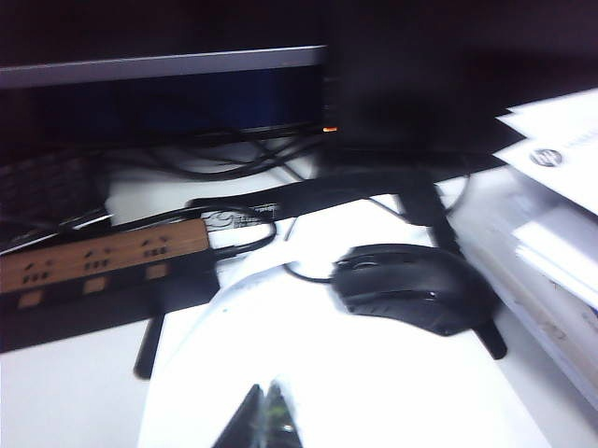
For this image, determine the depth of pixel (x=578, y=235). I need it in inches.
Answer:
approx. 9 in
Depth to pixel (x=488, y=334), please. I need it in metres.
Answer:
approx. 0.30 m
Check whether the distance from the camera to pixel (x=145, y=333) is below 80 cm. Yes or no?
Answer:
yes
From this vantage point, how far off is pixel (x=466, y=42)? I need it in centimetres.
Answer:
approx. 37 cm
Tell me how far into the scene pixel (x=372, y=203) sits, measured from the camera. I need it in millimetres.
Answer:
approx. 412 mm
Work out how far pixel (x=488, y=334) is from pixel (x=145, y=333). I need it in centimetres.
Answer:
approx. 24 cm
